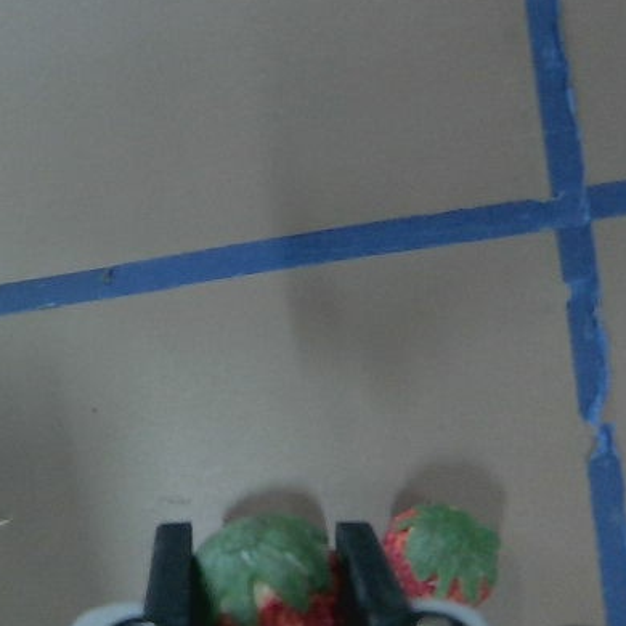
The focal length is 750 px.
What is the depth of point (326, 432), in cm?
22.9
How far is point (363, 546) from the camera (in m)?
0.146
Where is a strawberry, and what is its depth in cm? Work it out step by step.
Position in the image: (267, 567)
Edge pixels: (205, 600), (336, 598)
Size in the image = √((336 - 205)² + (600 - 598)²) = 131 px
Physical size ≈ 2.4 cm
Distance = focal length × physical size / size in the image = 750 × 2.4 / 131 = 13.7 cm
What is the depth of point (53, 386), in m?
0.240
